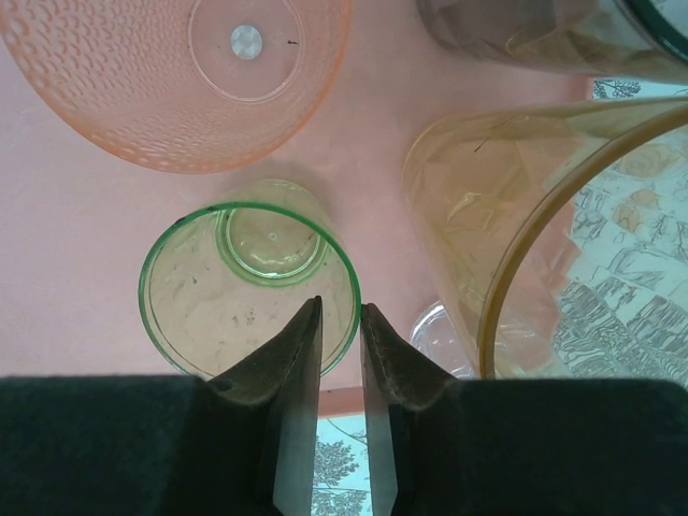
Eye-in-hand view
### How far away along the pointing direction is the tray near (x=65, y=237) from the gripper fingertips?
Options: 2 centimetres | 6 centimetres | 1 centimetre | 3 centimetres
6 centimetres

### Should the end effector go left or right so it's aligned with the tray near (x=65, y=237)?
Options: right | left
left

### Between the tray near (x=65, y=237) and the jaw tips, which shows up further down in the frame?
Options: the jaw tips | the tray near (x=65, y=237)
the jaw tips

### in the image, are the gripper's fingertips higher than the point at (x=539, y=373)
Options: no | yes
yes

